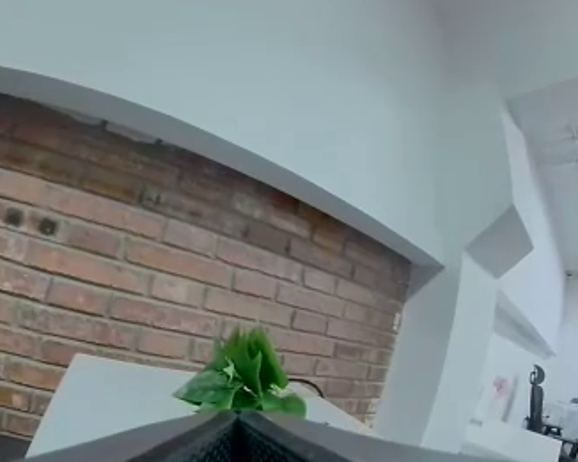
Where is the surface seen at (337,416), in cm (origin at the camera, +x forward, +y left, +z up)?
(35.3, -8.6, -28.1)

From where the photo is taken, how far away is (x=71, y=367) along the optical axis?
0.799ft

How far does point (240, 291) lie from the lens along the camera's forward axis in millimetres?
576

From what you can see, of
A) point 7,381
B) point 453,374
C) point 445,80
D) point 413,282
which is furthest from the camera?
point 445,80

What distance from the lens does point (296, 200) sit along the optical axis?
698 millimetres

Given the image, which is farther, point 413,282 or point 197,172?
point 413,282

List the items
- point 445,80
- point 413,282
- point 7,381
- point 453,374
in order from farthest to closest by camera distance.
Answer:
point 445,80, point 413,282, point 453,374, point 7,381

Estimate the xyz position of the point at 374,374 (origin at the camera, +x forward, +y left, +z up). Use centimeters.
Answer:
(80.4, -30.2, -46.2)

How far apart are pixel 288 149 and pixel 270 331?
0.41 metres

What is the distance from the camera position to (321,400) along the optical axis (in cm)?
41.1

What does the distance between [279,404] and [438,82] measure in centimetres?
132.3

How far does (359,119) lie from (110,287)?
688 millimetres

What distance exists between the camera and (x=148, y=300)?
460mm

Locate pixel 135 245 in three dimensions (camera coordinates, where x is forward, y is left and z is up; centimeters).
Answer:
(46.3, 29.4, -1.9)

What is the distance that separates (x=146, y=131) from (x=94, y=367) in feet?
1.38

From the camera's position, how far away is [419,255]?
828 mm

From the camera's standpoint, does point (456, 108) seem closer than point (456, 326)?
No

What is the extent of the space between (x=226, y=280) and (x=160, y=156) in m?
0.30

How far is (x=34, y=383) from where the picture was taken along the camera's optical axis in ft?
0.99

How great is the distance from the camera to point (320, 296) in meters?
0.70

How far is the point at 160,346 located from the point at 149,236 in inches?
8.86

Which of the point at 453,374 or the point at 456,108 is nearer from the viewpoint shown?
the point at 453,374

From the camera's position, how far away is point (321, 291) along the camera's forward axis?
71.0cm
